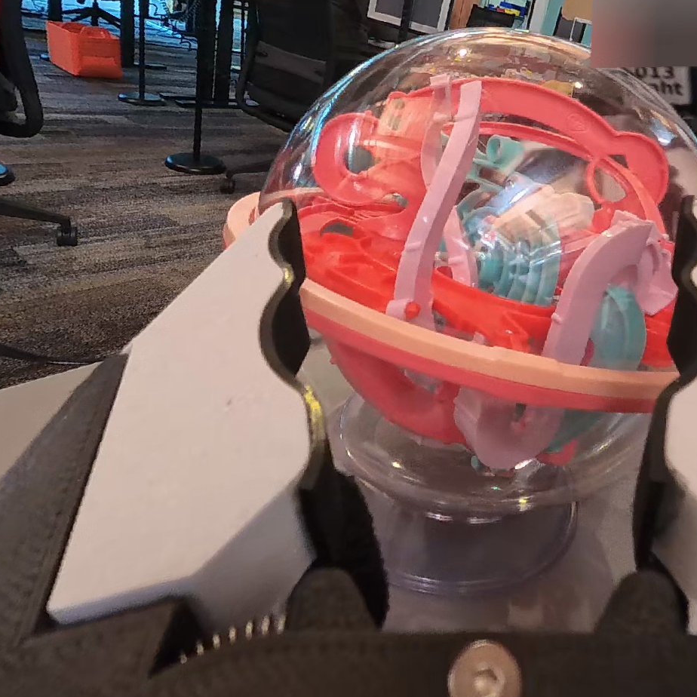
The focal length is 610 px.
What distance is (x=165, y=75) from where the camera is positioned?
4584 millimetres

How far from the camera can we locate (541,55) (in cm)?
14.9

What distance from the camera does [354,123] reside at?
156 millimetres

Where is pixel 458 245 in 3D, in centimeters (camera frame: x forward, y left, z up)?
(13.5, -2.6, 2.4)

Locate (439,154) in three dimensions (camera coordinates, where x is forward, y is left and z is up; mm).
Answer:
(140, -22, 47)

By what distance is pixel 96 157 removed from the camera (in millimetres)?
2789

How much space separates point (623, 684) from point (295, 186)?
0.135m

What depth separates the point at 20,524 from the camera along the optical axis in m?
0.079

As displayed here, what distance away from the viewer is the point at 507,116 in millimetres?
141

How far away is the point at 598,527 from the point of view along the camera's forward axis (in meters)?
0.232

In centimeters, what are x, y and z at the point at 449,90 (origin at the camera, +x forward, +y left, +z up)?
(14.5, -2.6, 6.6)

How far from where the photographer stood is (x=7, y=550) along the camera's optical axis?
76 mm

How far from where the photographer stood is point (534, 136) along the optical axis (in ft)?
0.455
